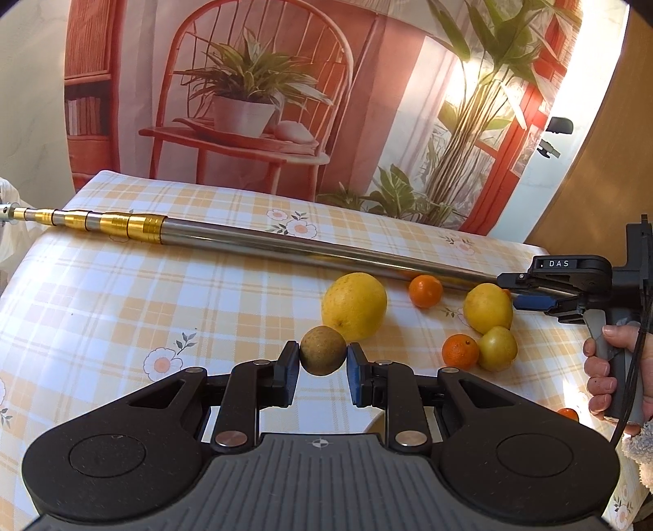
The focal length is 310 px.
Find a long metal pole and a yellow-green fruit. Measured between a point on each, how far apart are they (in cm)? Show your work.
Long metal pole: at (143, 227), depth ≈ 27.4 cm
Yellow-green fruit: at (354, 303), depth ≈ 23.9 cm
Offset in the image plane ≈ 22.0 cm
Depth offset = 27.4 - 23.9 = 3.5 cm
Distance = √(offset in the image plane² + depth offset²) = √(22.0² + 3.5²) = 22.3 cm
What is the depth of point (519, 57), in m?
0.445
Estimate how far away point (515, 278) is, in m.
0.286
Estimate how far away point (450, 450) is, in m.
0.053
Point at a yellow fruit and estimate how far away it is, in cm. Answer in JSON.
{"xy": [486, 306], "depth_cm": 29.1}
